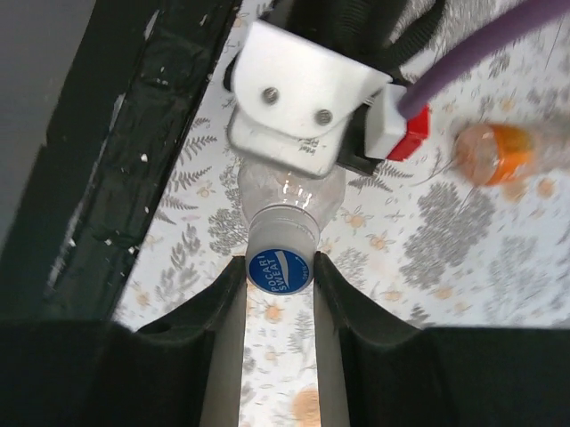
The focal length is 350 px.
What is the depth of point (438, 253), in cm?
38.5
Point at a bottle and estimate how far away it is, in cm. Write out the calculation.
Location: (493, 153)
Edges: (512, 125), (512, 181)
Apparent span = 181 - 125 = 56 px
Actual span: about 5.1 cm
Distance = focal length * actual span / apparent span = 350 * 5.1 / 56 = 31.9 cm
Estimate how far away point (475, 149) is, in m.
0.337
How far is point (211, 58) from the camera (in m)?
0.350
